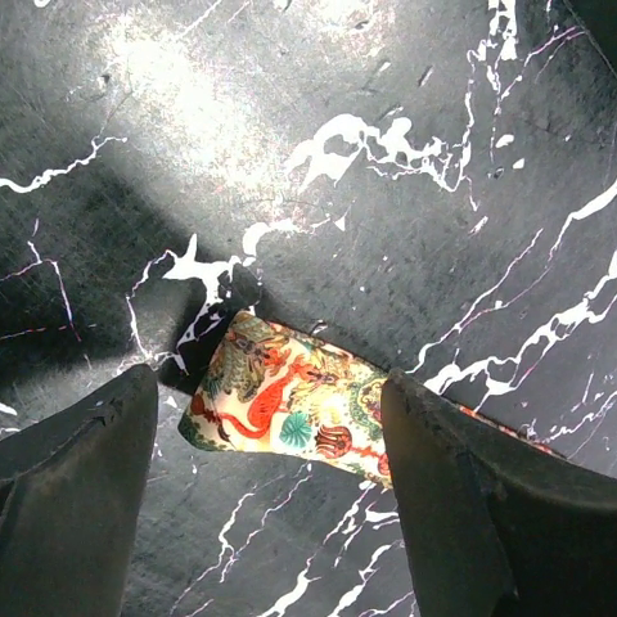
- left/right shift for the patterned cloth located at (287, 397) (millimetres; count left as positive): -6
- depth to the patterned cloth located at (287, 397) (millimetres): 160
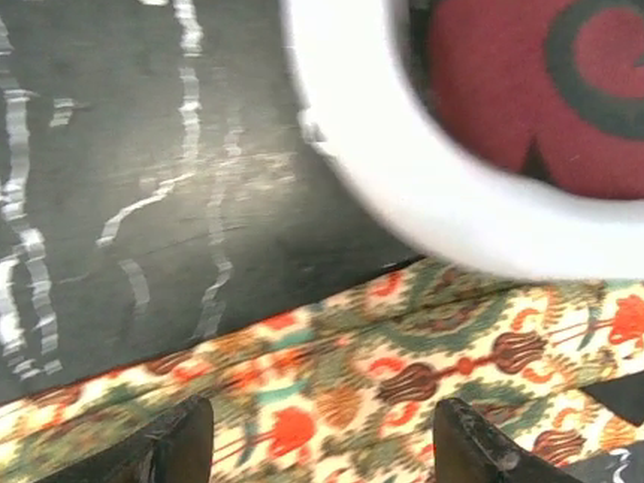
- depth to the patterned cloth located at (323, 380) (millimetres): 197
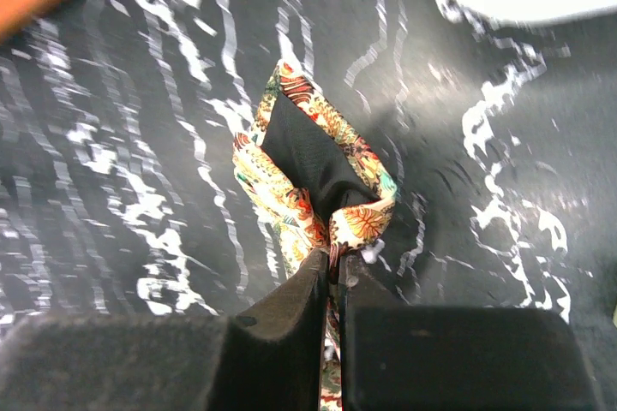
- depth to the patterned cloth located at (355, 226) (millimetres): 128
